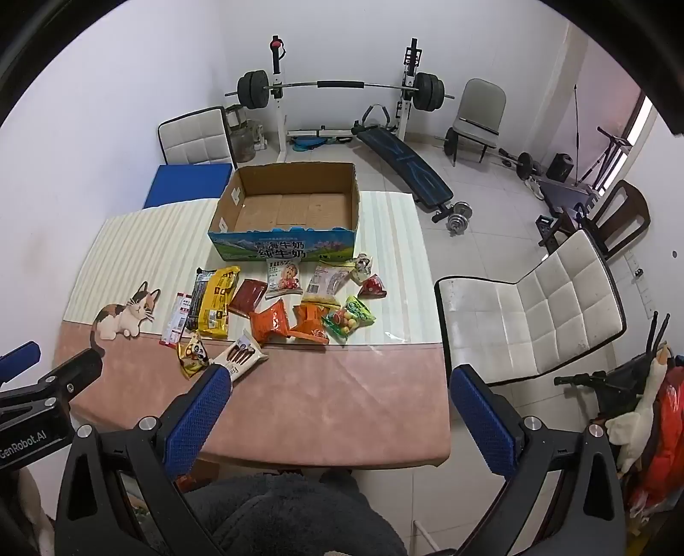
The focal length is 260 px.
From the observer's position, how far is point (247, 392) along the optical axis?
1.570ft

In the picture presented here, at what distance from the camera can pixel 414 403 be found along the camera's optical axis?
0.475 meters

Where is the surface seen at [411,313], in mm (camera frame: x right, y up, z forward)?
(157, -52, 570)

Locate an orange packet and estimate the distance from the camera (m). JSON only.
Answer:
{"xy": [274, 321], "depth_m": 0.516}

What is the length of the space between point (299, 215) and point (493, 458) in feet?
2.322

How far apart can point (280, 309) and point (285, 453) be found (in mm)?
293

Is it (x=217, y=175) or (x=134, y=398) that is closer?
(x=134, y=398)

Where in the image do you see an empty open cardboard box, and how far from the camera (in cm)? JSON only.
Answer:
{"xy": [291, 205], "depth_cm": 72.2}

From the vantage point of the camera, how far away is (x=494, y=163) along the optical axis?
7.094ft

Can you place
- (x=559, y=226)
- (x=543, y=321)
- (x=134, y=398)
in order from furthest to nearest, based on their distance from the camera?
(x=559, y=226), (x=543, y=321), (x=134, y=398)

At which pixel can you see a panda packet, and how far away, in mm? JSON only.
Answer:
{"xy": [195, 353], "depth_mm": 467}

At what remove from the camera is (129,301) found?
0.569m

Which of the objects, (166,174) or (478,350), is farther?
(166,174)

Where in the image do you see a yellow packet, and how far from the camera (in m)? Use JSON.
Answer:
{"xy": [218, 306], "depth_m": 0.537}

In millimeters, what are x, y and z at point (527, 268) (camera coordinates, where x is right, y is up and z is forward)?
(1326, 154, 1536)

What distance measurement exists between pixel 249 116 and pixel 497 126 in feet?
7.277

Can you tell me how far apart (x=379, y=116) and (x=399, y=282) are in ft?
6.549

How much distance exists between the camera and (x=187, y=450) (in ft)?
0.240

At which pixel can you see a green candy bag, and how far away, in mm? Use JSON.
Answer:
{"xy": [351, 319], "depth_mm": 536}

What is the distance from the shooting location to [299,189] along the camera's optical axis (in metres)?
0.719

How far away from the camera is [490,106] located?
1.557m

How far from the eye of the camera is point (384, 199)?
0.744 metres

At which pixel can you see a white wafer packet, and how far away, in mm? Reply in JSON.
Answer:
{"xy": [240, 357], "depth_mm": 485}
